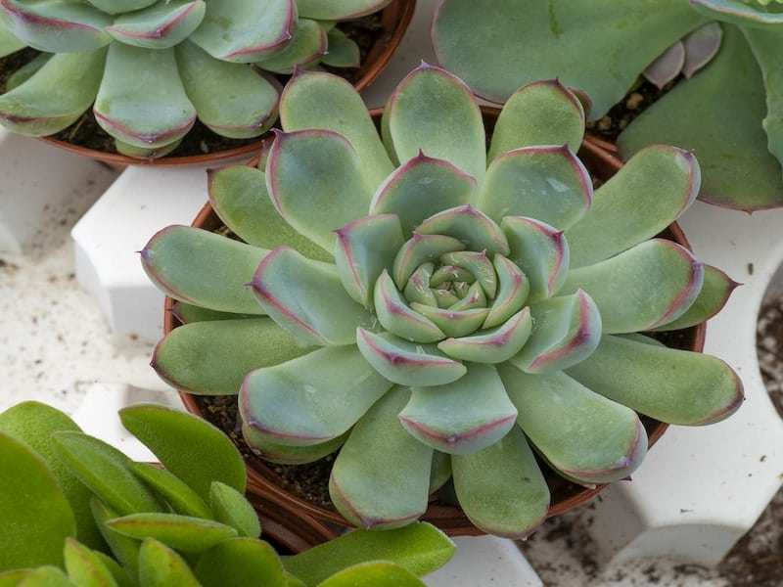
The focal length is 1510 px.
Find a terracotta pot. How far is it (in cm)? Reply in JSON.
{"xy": [441, 510], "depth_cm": 29.8}
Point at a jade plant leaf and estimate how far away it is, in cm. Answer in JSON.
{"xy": [181, 443], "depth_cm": 26.4}
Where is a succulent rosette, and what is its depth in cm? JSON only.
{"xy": [445, 298], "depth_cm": 27.2}
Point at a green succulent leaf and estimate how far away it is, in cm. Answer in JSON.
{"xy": [645, 389], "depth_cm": 28.0}
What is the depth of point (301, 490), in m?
0.304
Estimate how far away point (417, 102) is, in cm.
28.3
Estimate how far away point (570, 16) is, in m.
0.321
